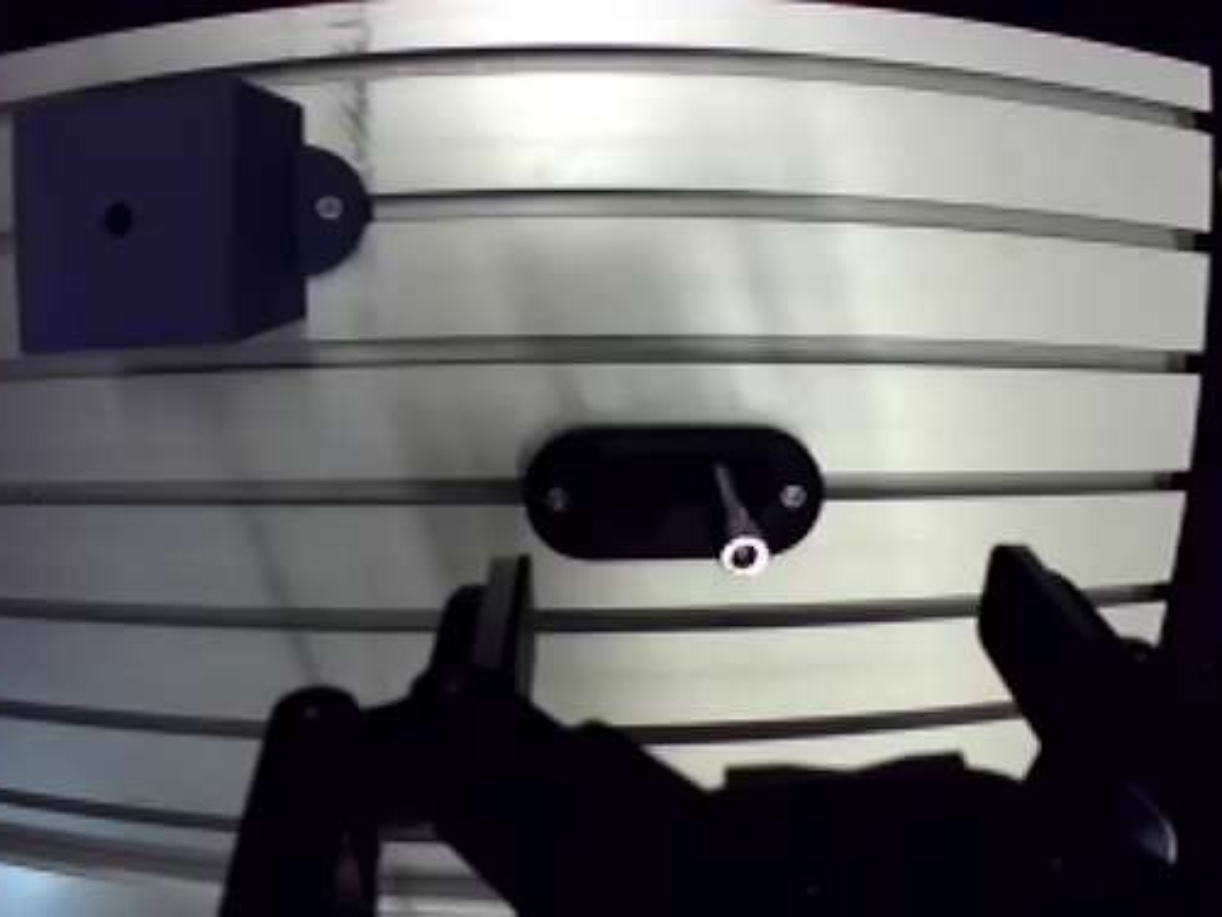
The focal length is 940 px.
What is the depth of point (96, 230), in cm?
23.3
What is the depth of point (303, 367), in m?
0.32
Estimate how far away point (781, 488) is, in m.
0.32
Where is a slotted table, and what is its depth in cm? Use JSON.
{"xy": [837, 267], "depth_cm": 31.2}
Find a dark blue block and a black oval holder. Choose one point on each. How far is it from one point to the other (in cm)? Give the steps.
Dark blue block: at (142, 218), depth ≈ 23.2 cm
Black oval holder: at (618, 488), depth ≈ 31.2 cm
Offset across the image ≈ 15.4 cm
Depth offset = 31.2 - 23.2 = 8.0 cm
Total distance = √(offset across the image² + depth offset²) = √(15.4² + 8.0²) = 17.4 cm
